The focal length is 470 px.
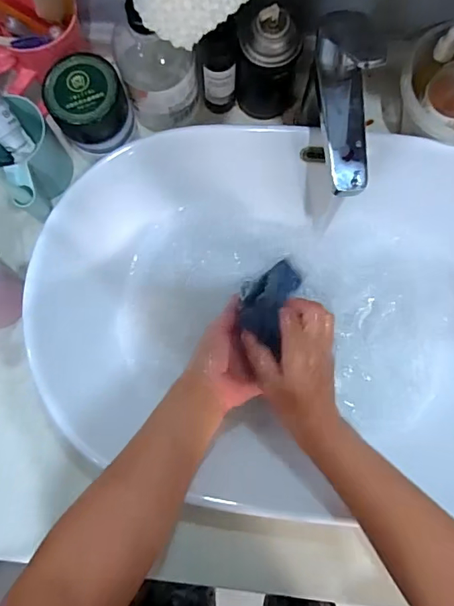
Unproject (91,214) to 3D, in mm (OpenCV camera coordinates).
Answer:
(-148, -97, 510)

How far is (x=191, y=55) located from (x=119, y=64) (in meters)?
0.07

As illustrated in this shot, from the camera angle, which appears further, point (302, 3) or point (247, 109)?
point (247, 109)

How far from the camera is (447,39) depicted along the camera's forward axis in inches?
18.57

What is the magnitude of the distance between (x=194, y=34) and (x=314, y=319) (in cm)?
26.8

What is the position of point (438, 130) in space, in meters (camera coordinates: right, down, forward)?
(0.214, -0.176, 0.488)

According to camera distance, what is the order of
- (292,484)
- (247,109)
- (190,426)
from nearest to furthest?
1. (190,426)
2. (292,484)
3. (247,109)

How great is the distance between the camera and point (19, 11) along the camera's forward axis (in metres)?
0.46

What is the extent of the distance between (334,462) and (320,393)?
6.1 centimetres

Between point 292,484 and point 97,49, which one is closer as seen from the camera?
point 292,484

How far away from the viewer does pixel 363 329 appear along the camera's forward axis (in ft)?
1.92

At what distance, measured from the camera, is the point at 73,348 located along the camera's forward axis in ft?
1.64

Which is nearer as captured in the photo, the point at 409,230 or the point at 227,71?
the point at 227,71

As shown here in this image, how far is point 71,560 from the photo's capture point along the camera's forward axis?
32.5 cm

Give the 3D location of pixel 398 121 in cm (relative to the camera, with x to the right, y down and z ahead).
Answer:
(19.7, -21.0, 55.3)

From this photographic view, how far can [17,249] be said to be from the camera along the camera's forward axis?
0.54 m

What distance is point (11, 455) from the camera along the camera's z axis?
51.1 centimetres

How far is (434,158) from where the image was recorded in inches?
21.47

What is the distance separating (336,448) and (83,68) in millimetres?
432

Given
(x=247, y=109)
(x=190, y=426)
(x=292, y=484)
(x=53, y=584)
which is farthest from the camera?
(x=247, y=109)

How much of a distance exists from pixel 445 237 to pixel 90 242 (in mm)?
408

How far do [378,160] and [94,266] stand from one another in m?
0.35

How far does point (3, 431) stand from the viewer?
514 mm
